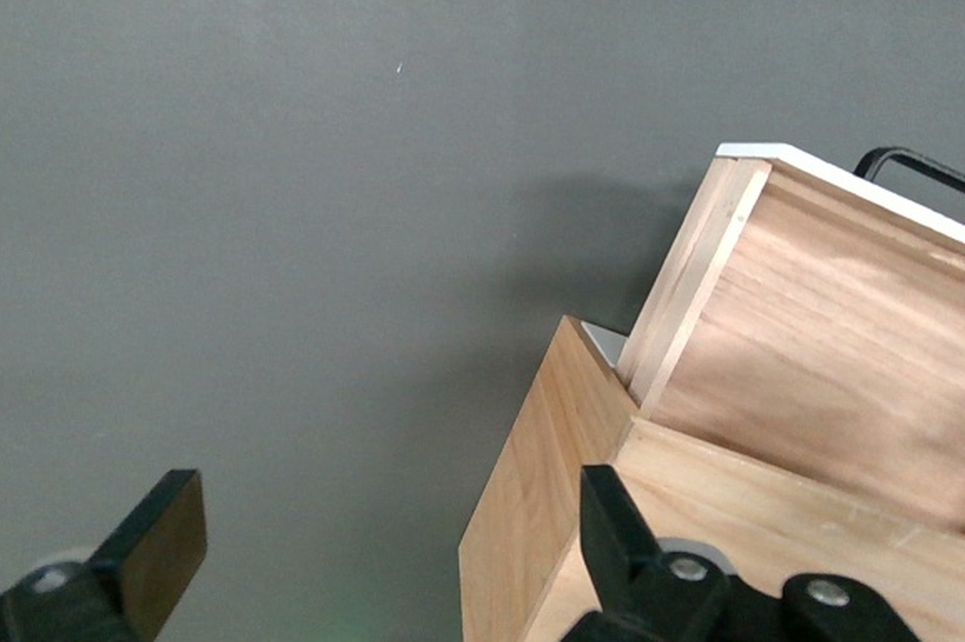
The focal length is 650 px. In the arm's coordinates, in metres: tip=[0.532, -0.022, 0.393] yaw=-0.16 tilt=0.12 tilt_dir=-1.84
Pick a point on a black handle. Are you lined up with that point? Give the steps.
Black handle: at (874, 159)
Spot straight below the gripper: (429, 242)
Error right in the picture ≈ 0.285 m
Error up in the picture ≈ 0.073 m
Picture right, in the arm's axes = (cos(yaw), sin(yaw)) = (cos(-0.16), sin(-0.16)) = (0.987, -0.159)
Picture up, in the arm's axes = (-sin(yaw), cos(yaw)) = (0.159, 0.987)
Move = error right × picture right + error up × picture up = 0.285 × (0.987, -0.159) + 0.073 × (0.159, 0.987) = (0.293, 0.027) m
Goal = tip + move = (0.532, -0.022) + (0.293, 0.027) = (0.825, 0.005) m
Length of the move = √(0.293² + 0.027²) = 0.294 m
Lined up (within 0.02 m)? 0.294 ≥ 0.02, so no
